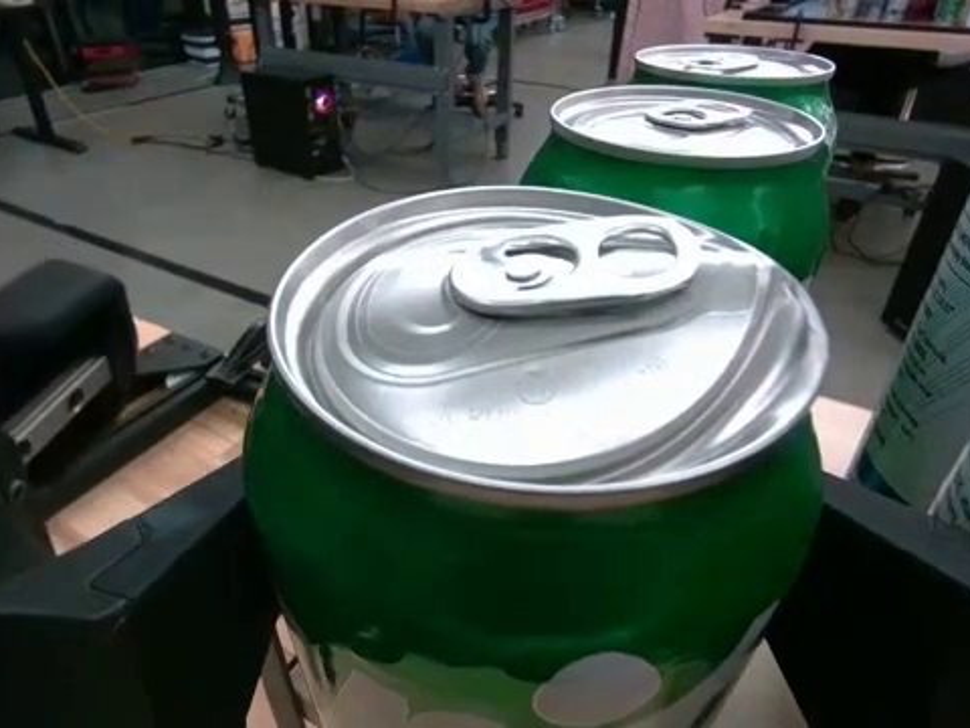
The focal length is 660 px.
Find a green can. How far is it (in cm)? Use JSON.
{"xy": [777, 73], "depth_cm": 16.9}
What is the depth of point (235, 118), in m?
3.823
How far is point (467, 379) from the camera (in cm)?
7.2
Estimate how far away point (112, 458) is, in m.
0.431
